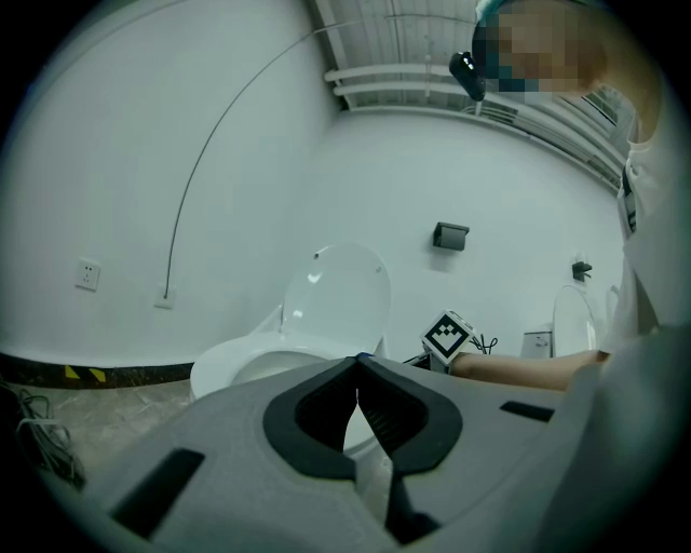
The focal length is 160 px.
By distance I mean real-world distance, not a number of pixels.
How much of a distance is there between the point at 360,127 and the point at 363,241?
126.3 centimetres

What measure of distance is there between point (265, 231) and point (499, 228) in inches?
58.64

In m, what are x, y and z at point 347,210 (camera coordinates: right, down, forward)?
(-0.017, -0.443, 1.045)

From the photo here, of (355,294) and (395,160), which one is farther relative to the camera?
(395,160)

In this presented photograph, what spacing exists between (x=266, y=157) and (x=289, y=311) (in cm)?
95.7

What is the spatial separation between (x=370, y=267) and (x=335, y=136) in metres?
1.495

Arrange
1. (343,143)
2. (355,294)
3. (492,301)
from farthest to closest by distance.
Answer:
(343,143) → (492,301) → (355,294)

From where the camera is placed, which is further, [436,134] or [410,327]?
[436,134]

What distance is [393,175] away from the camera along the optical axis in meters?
1.029

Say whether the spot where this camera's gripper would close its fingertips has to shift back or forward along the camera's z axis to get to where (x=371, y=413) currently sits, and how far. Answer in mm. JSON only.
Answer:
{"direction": "back", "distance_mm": 24}

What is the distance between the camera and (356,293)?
592mm

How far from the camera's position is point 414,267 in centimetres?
85.8

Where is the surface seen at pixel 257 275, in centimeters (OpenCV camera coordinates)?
(-59.9, -0.2, 97.8)

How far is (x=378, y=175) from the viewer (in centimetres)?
105.7

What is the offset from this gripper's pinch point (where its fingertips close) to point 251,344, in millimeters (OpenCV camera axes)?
(-248, 112, 235)

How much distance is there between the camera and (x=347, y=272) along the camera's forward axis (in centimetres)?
62.2

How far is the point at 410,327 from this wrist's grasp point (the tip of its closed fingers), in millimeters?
778

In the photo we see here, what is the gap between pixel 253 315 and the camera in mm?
989

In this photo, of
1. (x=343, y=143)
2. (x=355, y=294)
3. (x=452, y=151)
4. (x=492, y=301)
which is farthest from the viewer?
(x=343, y=143)

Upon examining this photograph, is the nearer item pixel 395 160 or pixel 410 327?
pixel 410 327

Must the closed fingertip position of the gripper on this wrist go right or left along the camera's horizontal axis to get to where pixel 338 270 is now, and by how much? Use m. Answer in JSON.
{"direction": "left", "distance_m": 0.051}

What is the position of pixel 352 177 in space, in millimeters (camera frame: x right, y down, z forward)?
(21, -731, 1102)

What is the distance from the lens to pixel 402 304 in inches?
32.65

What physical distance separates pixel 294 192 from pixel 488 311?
1.504 metres

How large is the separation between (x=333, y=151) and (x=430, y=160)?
0.815m

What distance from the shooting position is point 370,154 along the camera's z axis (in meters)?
1.122

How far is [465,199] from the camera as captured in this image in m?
0.872
